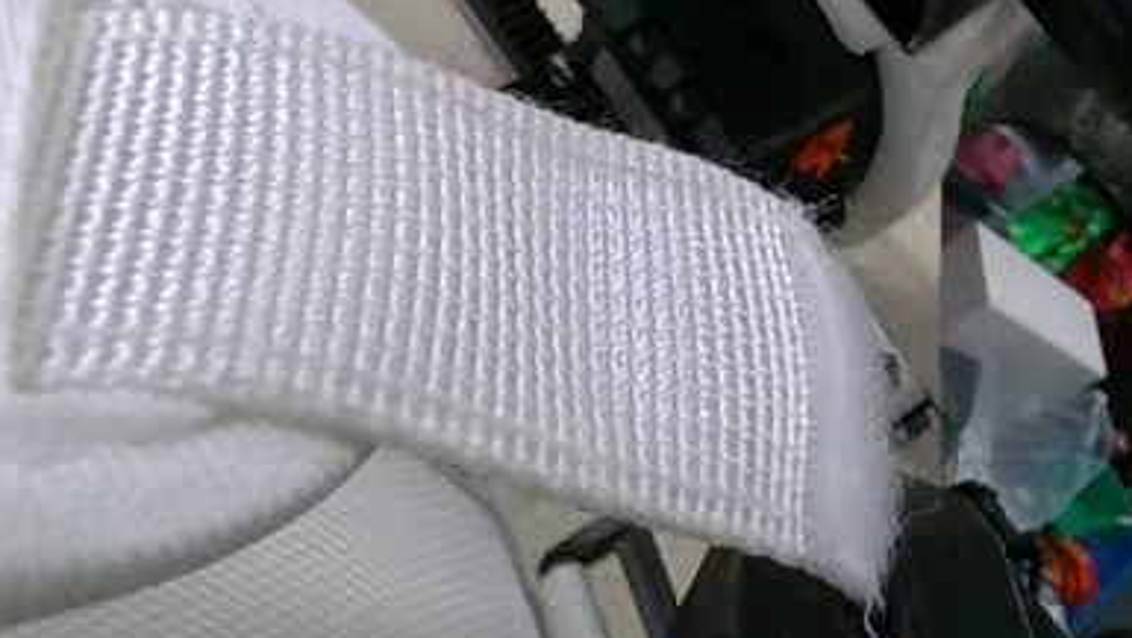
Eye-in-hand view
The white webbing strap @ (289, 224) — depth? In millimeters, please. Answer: Approximately 65 mm
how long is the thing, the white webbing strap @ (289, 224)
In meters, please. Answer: Approximately 0.052 m
